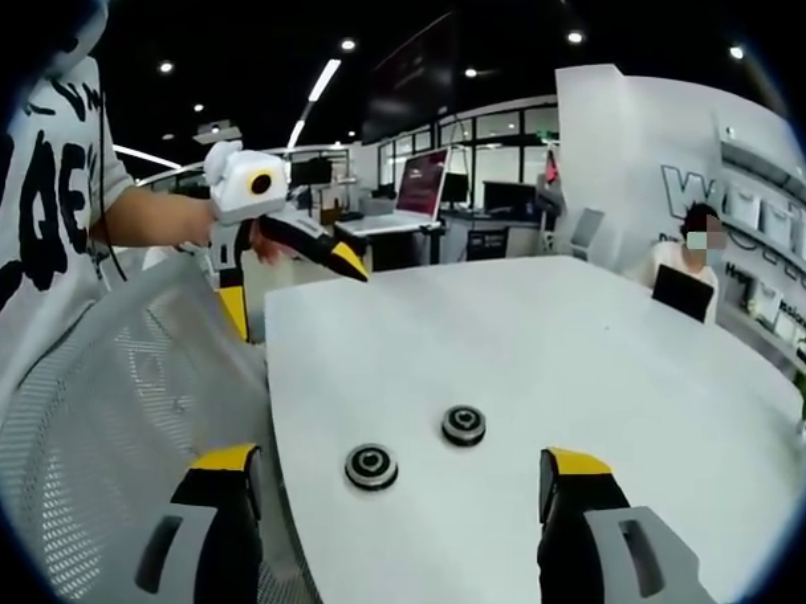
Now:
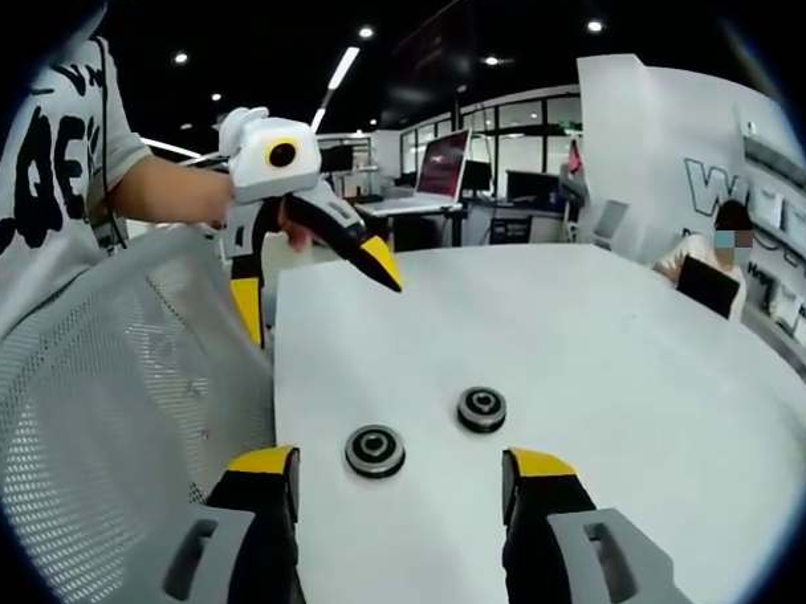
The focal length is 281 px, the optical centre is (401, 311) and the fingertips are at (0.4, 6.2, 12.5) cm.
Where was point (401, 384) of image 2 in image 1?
[388, 404]
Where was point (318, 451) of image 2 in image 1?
[318, 467]
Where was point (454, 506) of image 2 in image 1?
[444, 513]
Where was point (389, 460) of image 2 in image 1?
[384, 475]
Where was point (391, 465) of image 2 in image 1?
[386, 479]
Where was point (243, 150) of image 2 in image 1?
[227, 180]
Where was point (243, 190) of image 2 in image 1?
[227, 213]
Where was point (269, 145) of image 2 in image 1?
[251, 176]
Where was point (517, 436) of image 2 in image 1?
[496, 448]
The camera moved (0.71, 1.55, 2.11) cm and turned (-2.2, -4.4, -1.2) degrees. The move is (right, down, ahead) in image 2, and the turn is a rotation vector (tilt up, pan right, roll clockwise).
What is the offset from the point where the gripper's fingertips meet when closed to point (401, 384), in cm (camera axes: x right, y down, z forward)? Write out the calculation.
Same point in image 1: (388, 404)
Lens distortion: small
Corrected for the turn = (388, 404) rotated by (2.2, 4.4, 1.2) degrees = (408, 392)
Disparity in y = 392 - 384 = 8 px, too small to triangulate
Depth ≈ 27.2 cm
Right of the camera = (x - centre x) × depth / focal length = (401 - 401) × 27.2 / 281 = 0.0 cm
Down from the camera = (y - centre y) × depth / focal length = (384 - 311) × 27.2 / 281 = 7.1 cm
From the fingertips = (right, down, depth) - fingertips = (0.0, 7.1, 27.2) - (0.4, 6.2, 12.5) = (-0.4, 0.9, 14.7) cm
Would closing now pinch that exact spot? no
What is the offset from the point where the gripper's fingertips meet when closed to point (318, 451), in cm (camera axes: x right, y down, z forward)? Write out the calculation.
Same point in image 1: (318, 467)
Lens distortion: too large to triangulate
Depth ≈ 19.8 cm
Right of the camera ≈ -6.6 cm
Down from the camera ≈ 11.1 cm
From the fingertips = (right, down, depth) - fingertips = (-6.6, 11.1, 19.8) - (0.4, 6.2, 12.5) = (-7.0, 4.9, 7.3) cm
Would closing now pinch that exact spot? no
